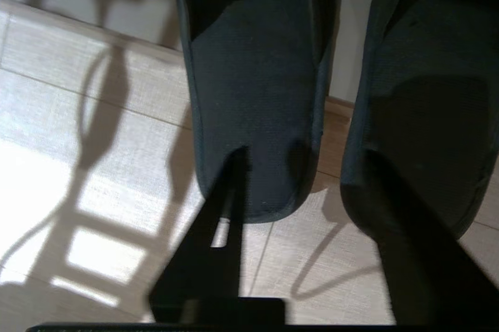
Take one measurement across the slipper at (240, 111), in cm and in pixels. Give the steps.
Actual size ≈ 8.0 cm
Opposite edges: (192, 111), (323, 111)
Apparent size = 323 - 192 = 131 px
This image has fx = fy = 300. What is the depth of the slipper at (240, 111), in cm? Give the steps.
Distance from the camera = focal length × actual size / apparent size = 300 × 8.0 / 131 = 18.3 cm
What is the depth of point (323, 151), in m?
0.262
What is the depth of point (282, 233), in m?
0.273
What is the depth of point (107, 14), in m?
0.195
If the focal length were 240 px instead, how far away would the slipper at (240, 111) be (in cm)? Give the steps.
Distance from the camera = focal length × actual size / apparent size = 240 × 8.0 / 131 = 14.7 cm
